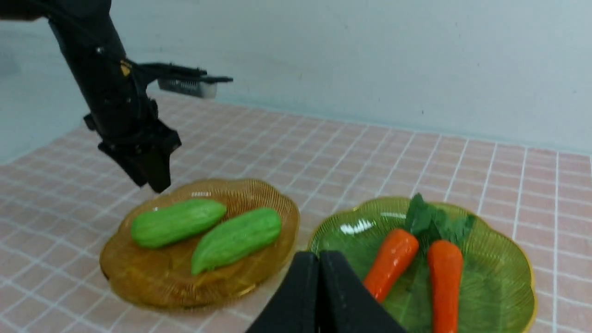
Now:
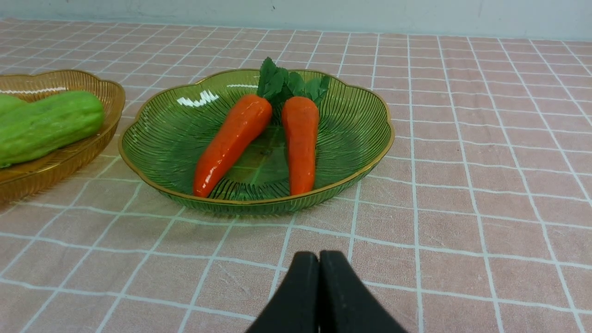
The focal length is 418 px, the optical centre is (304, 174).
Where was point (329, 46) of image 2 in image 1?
[475, 158]
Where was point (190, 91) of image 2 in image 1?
[350, 218]
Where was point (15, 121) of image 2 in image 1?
[223, 236]
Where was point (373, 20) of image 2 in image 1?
[523, 134]
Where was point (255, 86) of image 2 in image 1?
[404, 216]
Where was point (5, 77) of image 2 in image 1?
[210, 181]
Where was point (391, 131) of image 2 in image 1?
[535, 302]
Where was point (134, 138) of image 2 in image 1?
hidden
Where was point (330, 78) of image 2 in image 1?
[475, 218]
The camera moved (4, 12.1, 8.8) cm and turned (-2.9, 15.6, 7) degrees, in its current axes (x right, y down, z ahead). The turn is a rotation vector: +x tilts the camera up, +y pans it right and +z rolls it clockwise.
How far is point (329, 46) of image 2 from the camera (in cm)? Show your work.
In image 1: (475, 158)
Lens distortion: small
Corrected for the turn = (475, 158) rotated by (2.9, -15.6, -7) degrees = (349, 126)
Shift in y = 126 - 46 = 80 px
Pixels from centre = 126 - 174 = -48 px
Depth = (focal length * move down - pixels from centre * move ahead) / shift = (418 * 12.1 - (-48) * 8.8) / 80 = (5057.8 - (-422.4)) / 80 = 5480.2 / 80 = 68.5 cm
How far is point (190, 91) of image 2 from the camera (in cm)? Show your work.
In image 1: (350, 218)
Lens distortion: small
Corrected for the turn = (350, 218) rotated by (2.9, -15.6, -7) degrees = (239, 198)
Shift in y = 198 - 91 = 107 px
Pixels from centre = 198 - 174 = 24 px
Depth = (focal length * move down - pixels from centre * move ahead) / shift = (418 * 12.1 - 24 * 8.8) / 107 = (5057.8 - 211.2) / 107 = 4846.6 / 107 = 45.3 cm
